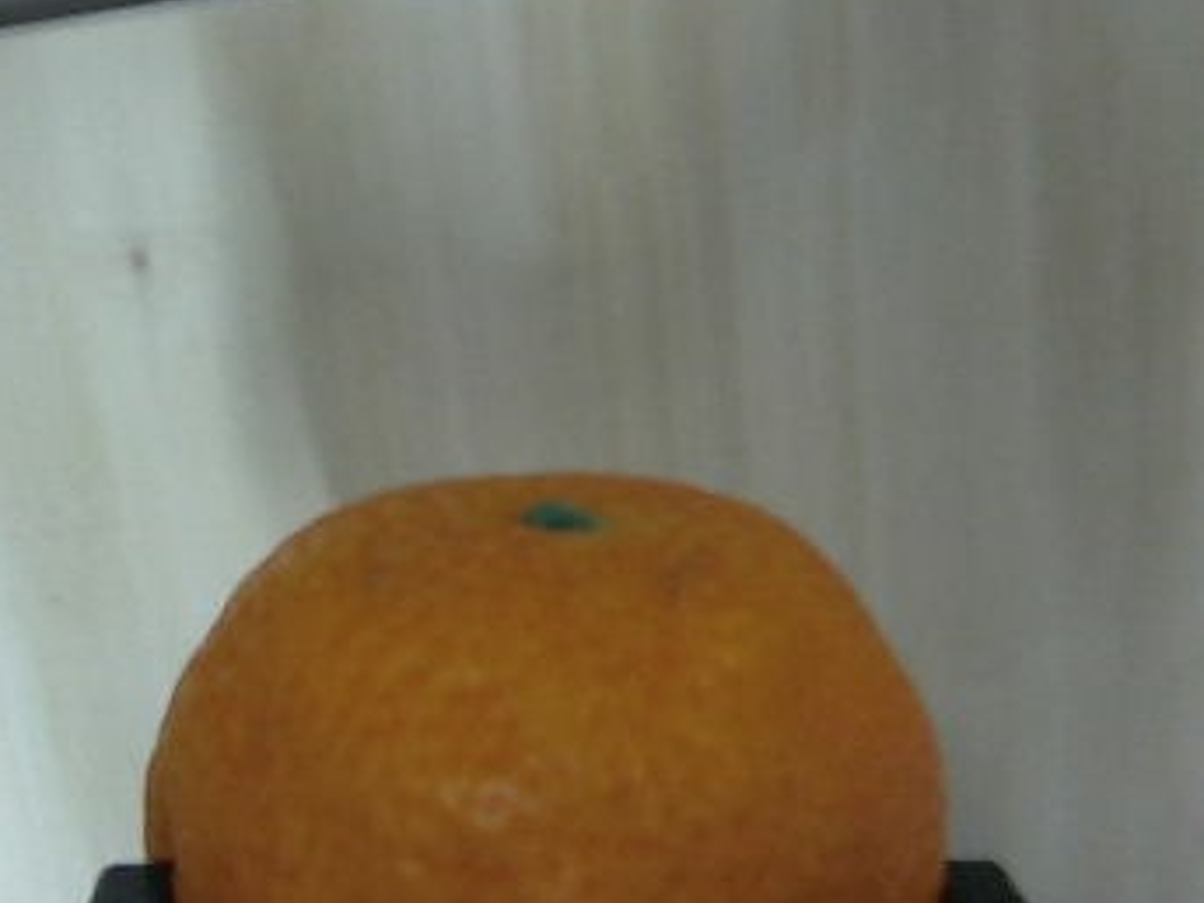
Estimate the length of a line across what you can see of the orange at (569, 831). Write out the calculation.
Physical size ≈ 7.0 cm
Edges: (145, 831), (946, 831)
Size in pixels = 946 − 145 = 801 px
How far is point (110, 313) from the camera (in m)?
0.21
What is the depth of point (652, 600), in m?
0.14
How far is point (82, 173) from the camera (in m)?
0.21
